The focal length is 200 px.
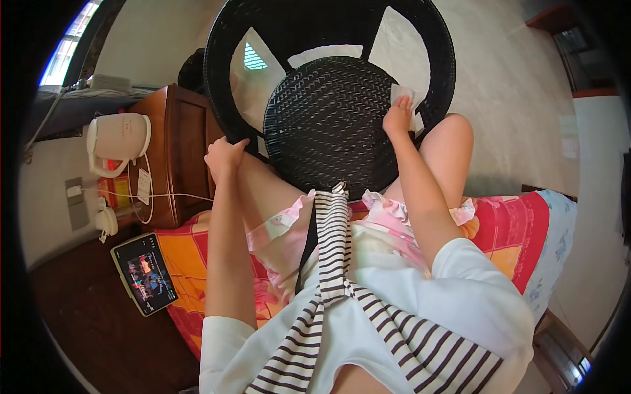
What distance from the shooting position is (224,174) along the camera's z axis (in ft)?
1.19

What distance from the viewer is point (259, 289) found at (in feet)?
1.75

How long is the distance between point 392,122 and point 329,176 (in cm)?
22.0

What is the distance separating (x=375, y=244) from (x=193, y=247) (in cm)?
53.7

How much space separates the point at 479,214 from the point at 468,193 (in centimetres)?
53.0

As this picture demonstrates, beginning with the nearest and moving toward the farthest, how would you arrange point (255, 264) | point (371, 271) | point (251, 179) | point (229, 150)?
point (371, 271) < point (229, 150) < point (251, 179) < point (255, 264)

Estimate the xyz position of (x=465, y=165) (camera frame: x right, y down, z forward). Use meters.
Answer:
(0.307, -0.076, 0.375)

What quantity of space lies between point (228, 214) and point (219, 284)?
4.55 inches

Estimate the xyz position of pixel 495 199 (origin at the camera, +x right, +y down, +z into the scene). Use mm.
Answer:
(537, 1, 489)

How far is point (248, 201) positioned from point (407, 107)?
0.47 metres

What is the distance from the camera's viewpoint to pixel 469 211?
370 mm

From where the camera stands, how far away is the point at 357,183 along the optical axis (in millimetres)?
552

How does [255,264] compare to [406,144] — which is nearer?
[406,144]

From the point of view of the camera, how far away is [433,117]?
424mm

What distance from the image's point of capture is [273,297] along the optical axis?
0.53 m

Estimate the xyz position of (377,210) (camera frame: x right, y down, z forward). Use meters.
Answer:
(0.108, 0.025, 0.437)

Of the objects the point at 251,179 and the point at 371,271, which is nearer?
the point at 371,271

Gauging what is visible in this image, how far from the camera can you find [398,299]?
211 millimetres

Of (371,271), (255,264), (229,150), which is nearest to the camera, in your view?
(371,271)

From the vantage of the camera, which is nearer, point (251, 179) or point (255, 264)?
point (251, 179)

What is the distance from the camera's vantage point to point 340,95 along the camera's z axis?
516 mm

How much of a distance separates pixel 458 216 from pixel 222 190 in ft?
1.54

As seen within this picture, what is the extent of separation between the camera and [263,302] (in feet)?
1.81
